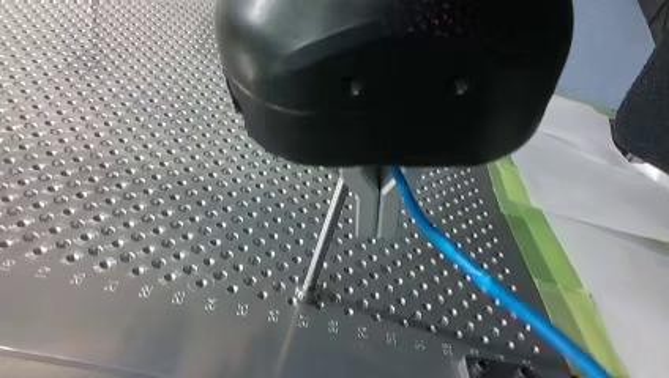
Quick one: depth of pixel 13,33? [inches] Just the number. 19.9
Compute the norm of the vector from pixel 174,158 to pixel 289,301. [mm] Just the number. 174
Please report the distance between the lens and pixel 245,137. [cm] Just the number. 46.8
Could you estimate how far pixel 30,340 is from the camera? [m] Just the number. 0.252
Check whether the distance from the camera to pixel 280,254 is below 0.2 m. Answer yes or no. No
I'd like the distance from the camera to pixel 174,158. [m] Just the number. 0.412
